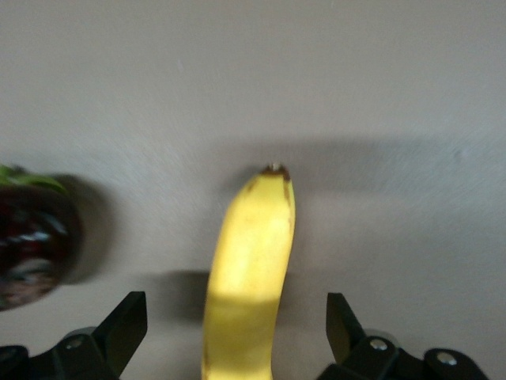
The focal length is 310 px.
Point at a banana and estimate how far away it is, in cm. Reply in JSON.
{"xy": [254, 247], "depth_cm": 13.9}
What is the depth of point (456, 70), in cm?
16.6
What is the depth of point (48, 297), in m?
0.176
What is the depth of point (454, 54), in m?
0.165
